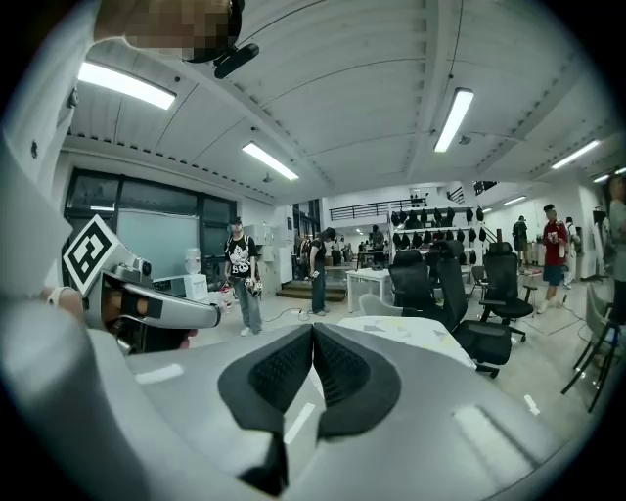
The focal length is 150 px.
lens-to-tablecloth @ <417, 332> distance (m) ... 0.58
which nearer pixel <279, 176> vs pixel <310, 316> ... pixel <310, 316>
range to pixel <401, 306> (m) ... 1.54
